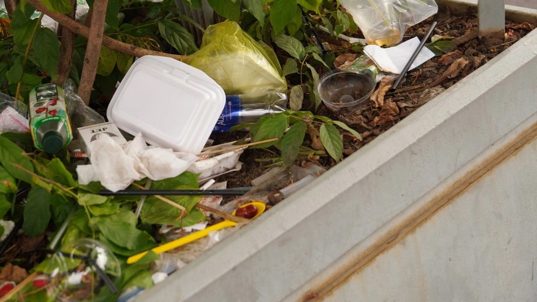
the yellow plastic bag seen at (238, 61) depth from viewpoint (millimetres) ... 1240
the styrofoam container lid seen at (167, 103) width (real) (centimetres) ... 15
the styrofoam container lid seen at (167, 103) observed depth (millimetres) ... 1181
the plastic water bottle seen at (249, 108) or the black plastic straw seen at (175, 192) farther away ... plastic water bottle
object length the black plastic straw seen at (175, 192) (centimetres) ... 19
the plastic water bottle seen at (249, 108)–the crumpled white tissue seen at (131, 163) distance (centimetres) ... 25
